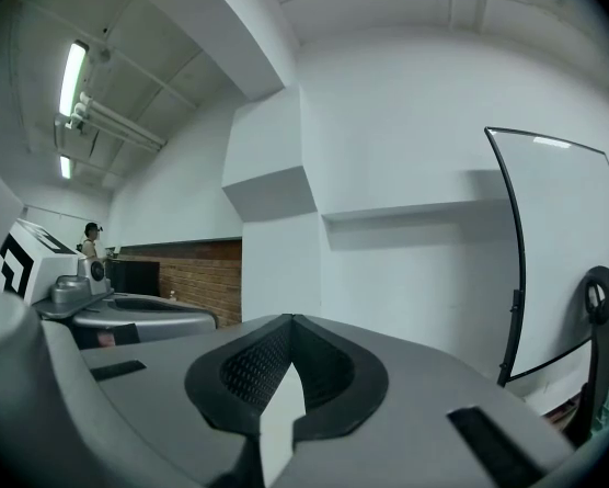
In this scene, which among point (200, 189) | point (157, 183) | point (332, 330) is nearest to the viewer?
point (332, 330)

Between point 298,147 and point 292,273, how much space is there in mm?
480

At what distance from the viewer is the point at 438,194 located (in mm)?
509

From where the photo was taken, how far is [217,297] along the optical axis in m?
1.04

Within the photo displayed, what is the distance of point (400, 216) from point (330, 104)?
677mm

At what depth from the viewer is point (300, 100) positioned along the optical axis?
56.0 centimetres

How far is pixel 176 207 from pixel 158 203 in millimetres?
429

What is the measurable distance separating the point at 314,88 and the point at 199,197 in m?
1.03

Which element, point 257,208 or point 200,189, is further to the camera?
point 200,189

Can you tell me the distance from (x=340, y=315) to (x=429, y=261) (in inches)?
18.47

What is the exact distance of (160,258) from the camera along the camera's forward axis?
138.3cm

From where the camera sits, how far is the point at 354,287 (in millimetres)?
736

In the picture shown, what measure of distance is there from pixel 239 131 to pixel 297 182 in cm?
43.8

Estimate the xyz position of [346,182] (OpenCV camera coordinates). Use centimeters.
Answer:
(17.3, -24.8, 63.8)

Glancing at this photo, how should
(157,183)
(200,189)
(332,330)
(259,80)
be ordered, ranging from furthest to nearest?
(157,183) > (200,189) > (259,80) > (332,330)

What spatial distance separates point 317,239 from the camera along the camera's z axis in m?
0.64

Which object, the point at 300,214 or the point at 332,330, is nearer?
the point at 332,330

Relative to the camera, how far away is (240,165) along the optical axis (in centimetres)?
62.8

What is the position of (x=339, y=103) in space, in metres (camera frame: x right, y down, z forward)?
(0.186, -0.723, 0.687)

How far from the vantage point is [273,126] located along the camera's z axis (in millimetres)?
590

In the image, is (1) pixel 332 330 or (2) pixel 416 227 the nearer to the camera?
(1) pixel 332 330

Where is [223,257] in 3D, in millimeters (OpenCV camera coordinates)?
(-536, 93, 1042)

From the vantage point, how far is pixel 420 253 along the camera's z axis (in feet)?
2.12
